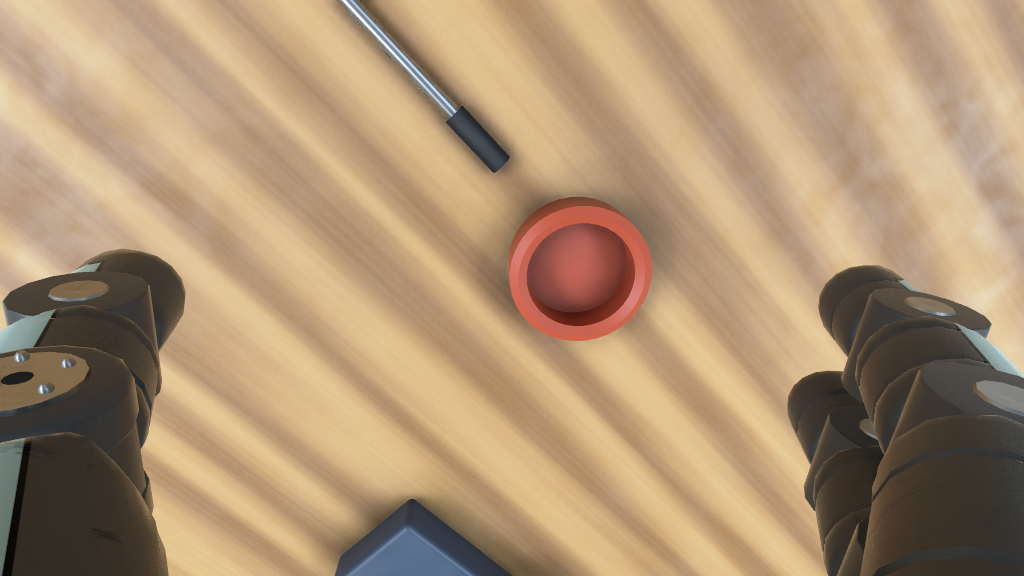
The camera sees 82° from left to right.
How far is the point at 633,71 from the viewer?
0.986 feet

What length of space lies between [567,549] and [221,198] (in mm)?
312

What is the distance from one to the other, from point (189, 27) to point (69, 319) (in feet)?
0.760

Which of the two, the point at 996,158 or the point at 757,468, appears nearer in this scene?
the point at 996,158

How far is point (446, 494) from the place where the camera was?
1.272 feet

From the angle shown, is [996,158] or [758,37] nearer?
[758,37]

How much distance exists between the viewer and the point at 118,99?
293 millimetres

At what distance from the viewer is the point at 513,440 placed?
0.376m

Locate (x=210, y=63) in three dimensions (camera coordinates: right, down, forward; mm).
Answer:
(-147, -109, 289)

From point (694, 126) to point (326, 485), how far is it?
1.013 ft

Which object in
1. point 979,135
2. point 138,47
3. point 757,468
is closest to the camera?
point 138,47

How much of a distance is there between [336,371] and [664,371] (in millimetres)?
198

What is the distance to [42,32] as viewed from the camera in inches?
11.06

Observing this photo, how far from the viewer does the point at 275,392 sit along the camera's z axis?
1.165 ft

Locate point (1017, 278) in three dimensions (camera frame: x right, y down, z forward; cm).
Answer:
(30.0, -0.6, 35.3)

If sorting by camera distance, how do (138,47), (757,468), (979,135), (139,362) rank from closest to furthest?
(139,362) → (138,47) → (979,135) → (757,468)

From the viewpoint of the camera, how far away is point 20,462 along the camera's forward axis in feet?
0.231

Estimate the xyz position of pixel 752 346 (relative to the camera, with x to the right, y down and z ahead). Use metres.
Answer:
(0.146, 0.035, 0.360)

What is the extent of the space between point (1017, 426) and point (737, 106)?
0.264 m

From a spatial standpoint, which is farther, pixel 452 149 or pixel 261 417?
pixel 261 417

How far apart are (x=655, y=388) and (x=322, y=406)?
0.204 meters

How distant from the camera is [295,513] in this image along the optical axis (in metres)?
0.387

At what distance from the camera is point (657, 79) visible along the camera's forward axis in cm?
30.2
